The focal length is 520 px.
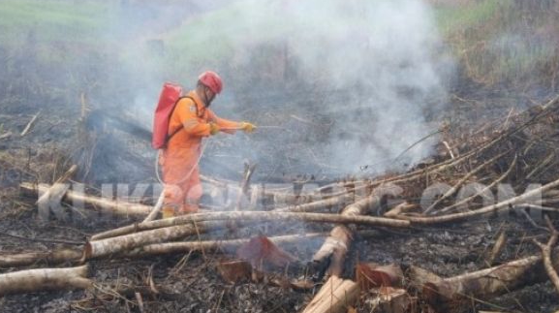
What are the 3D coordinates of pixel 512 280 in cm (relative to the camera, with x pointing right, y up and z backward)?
(176, -94, -387)

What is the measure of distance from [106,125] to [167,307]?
12.4 ft

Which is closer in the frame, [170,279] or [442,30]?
[170,279]

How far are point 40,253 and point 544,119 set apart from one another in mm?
5547

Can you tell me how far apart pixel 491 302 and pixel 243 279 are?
1.86 metres

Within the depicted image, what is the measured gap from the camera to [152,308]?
12.5 ft

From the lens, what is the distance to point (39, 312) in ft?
12.8

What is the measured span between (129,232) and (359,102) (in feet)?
22.3

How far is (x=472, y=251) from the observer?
463 cm

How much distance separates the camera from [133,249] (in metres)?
4.41

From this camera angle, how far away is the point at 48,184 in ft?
20.5

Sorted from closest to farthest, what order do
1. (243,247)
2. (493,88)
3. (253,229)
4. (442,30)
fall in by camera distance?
(243,247), (253,229), (493,88), (442,30)

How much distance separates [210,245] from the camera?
4430 mm

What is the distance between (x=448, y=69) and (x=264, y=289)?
8.16 m

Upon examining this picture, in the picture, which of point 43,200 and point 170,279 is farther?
point 43,200

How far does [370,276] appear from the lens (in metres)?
3.57

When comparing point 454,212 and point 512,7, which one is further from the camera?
point 512,7

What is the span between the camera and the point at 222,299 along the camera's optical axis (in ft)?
12.7

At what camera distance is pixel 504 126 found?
20.9 feet

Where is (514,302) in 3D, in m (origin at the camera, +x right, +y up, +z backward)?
(1.76, -1.09, -3.83)

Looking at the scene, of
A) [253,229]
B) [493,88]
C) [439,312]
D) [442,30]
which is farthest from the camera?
[442,30]

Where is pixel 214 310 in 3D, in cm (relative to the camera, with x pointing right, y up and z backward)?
(-47, -112, -376)

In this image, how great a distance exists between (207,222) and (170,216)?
78 centimetres
